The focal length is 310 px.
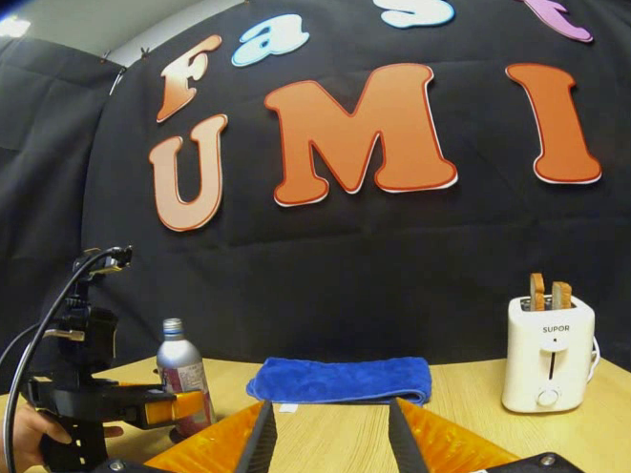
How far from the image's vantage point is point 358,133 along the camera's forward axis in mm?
536

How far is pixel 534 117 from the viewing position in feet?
1.33

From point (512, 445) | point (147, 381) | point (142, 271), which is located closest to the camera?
point (512, 445)

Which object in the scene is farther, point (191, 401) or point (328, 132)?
point (328, 132)

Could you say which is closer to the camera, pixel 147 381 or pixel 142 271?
pixel 147 381

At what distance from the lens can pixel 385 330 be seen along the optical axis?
0.54m

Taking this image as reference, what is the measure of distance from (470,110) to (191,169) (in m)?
0.64

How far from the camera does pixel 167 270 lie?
72.7cm

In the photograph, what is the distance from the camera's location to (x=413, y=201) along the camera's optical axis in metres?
0.51

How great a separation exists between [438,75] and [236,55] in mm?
556

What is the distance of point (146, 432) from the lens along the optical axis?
1.028ft

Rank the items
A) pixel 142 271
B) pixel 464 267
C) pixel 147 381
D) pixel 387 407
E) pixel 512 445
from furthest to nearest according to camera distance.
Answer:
pixel 142 271, pixel 147 381, pixel 464 267, pixel 387 407, pixel 512 445

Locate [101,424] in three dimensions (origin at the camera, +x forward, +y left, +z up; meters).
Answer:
(0.181, 0.213, -0.194)

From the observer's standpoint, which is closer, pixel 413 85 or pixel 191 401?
pixel 191 401

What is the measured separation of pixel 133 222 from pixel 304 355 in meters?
0.65

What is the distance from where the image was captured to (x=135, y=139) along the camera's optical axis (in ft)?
2.68

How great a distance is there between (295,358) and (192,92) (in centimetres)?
85.3

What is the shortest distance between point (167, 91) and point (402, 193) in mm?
830

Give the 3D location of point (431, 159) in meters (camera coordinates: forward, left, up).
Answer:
(0.486, -0.198, 0.156)

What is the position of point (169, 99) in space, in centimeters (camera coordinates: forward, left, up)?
(78.4, 45.4, 50.1)

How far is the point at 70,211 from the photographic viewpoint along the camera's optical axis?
0.81m

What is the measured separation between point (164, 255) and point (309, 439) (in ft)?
2.04

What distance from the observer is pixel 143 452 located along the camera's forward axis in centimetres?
25.5
